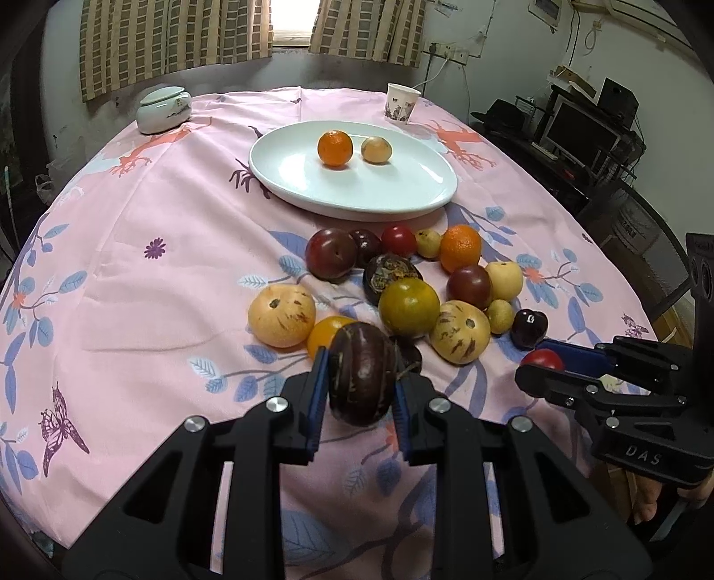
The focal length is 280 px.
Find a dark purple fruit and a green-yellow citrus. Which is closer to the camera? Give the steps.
Dark purple fruit: at (363, 375), depth ≈ 9.0 cm
Green-yellow citrus: at (409, 307), depth ≈ 16.0 cm
Compare the depths: 9.0 < 16.0
Closer: dark purple fruit
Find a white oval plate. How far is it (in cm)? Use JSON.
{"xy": [290, 174], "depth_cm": 30.2}
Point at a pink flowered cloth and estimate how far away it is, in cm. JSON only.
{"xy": [156, 290], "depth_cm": 18.2}
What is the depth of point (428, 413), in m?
0.074
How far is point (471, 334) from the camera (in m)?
0.167
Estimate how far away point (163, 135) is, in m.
0.391
